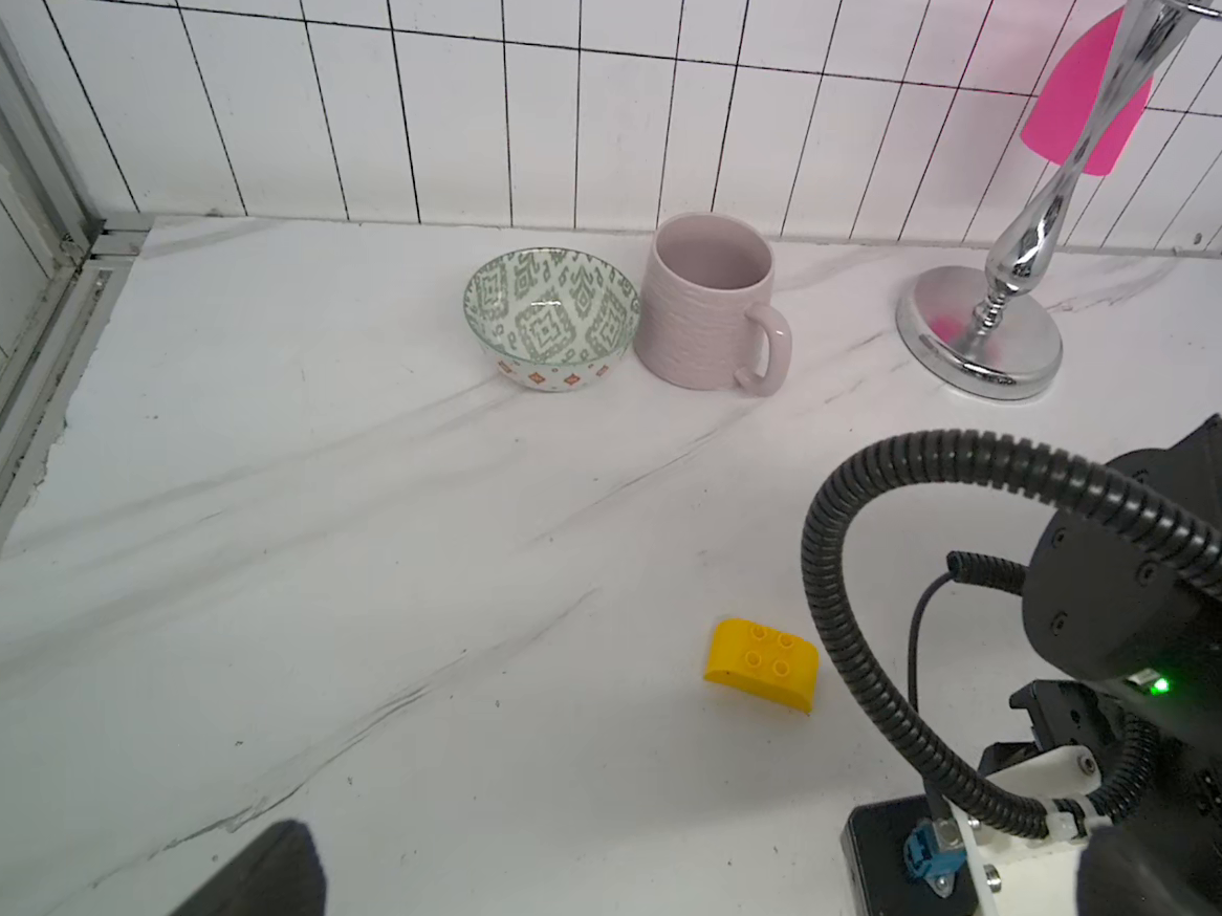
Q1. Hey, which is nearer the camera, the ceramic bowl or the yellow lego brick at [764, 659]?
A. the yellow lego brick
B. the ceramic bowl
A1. A

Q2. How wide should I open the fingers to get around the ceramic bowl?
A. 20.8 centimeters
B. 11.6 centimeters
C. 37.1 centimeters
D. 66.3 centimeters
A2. B

